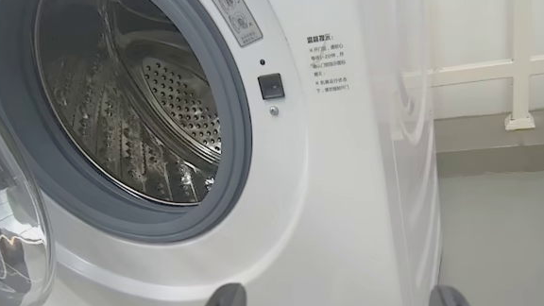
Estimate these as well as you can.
Prompt: How far off is pixel 114,19 from whoever took this picture?
(1) 141 cm (2) 20 cm (3) 73 cm (4) 38 cm
Response: 3

Prompt: How far off is pixel 140,67 from whoever took this picture?
(1) 39 cm (2) 10 cm (3) 19 cm (4) 77 cm
Response: 4

Prompt: How far off is pixel 258,3 from whoever took this picture?
(1) 156 cm (2) 39 cm (3) 78 cm
Response: 2

Prompt: How far off is pixel 432,227 from whoever took this picture?
(1) 34 cm (2) 69 cm
Response: 2

